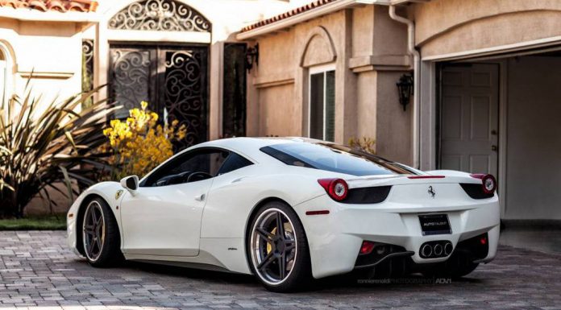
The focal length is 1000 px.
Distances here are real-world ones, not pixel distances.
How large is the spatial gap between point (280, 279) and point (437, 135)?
660cm

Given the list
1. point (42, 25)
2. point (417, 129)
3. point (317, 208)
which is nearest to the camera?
point (317, 208)

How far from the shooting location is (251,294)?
7.60 meters

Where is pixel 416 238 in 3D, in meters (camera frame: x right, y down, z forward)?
(1.00, 0.62, 7.34)

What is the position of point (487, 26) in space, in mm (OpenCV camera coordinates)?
(2453, -1521, 11867)

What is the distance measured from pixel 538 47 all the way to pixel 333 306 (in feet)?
17.1

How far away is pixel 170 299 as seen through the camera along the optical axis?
289 inches

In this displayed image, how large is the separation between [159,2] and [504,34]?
8318mm

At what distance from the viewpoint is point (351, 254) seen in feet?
23.7

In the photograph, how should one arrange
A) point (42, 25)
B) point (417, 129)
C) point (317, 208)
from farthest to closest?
point (42, 25) > point (417, 129) > point (317, 208)

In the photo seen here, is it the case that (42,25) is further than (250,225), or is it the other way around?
(42,25)

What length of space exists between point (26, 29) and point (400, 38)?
21.0 feet

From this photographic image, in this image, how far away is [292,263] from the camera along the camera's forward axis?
7504 millimetres

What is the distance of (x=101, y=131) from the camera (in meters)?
15.1

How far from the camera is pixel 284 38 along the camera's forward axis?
57.5ft

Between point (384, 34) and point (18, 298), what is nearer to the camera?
point (18, 298)

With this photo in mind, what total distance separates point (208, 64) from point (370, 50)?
5.42m

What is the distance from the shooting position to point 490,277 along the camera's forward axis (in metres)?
8.68

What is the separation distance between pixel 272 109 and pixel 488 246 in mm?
10877

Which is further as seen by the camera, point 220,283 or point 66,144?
point 66,144

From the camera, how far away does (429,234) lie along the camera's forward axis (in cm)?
742

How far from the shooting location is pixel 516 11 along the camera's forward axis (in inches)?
440

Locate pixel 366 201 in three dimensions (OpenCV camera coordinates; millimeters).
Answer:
(628, 342, 7316)
